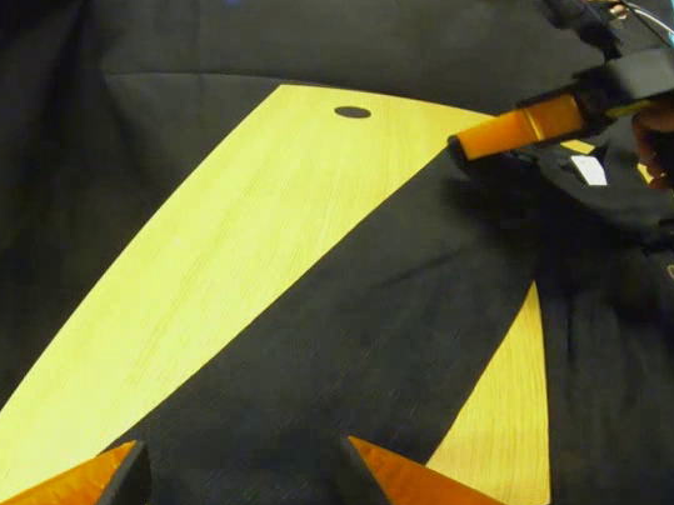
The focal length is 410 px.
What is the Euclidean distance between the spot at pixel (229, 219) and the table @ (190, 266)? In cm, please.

approx 6.3 centimeters

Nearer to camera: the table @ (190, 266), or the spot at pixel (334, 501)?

The spot at pixel (334, 501) sits closer.

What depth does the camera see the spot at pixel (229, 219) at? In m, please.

Roughly 0.293 meters from the viewpoint.

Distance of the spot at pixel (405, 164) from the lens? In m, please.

0.401 meters from the camera.

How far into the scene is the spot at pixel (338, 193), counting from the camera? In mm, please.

The camera is 339 millimeters from the spot at pixel (338, 193).

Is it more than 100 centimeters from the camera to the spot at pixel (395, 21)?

no

